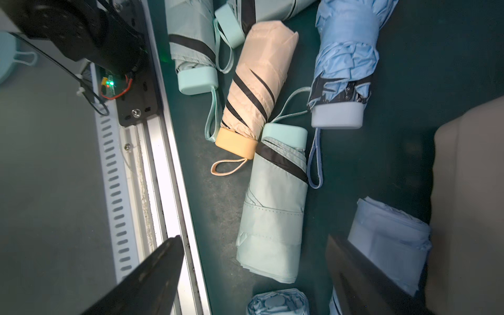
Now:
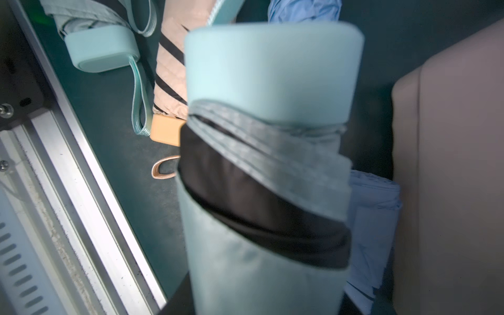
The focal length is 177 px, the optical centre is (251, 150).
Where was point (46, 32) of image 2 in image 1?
[166, 67]
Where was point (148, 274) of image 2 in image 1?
[193, 247]
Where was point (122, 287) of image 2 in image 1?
hidden
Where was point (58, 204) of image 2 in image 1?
[149, 178]
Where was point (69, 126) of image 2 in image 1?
[166, 128]
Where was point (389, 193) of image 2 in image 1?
[416, 231]
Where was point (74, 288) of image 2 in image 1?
[146, 240]
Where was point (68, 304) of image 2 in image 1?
[140, 250]
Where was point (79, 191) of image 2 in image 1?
[163, 173]
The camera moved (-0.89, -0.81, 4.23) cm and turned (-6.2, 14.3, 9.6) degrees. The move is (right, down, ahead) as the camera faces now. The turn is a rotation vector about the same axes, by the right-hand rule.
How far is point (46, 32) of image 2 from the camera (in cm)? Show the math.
Match in image 1: (166, 67)
Lens distortion: small, but non-square pixels can throw off triangulation
Estimated depth: about 17.4 cm
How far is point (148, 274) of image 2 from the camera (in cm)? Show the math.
Match in image 1: (193, 247)
Lens distortion: small, but non-square pixels can throw off triangulation
Estimated depth: about 18.3 cm
